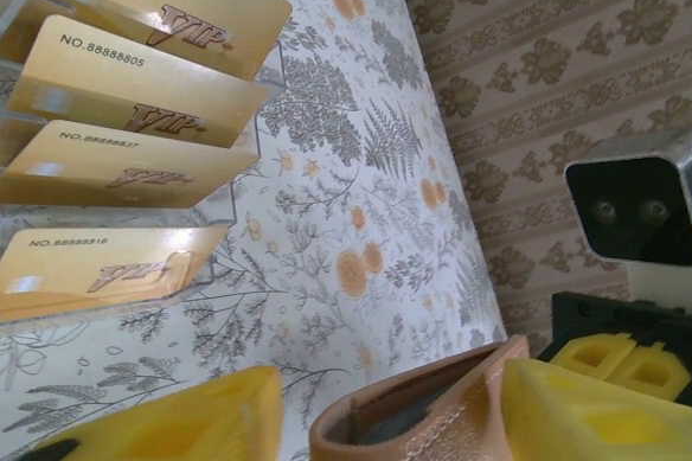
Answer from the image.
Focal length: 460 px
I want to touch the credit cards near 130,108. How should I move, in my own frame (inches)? Left: 3.5 inches, up: 1.4 inches and forward: 3.6 inches
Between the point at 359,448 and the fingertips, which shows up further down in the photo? The point at 359,448
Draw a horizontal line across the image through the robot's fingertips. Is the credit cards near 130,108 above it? Yes
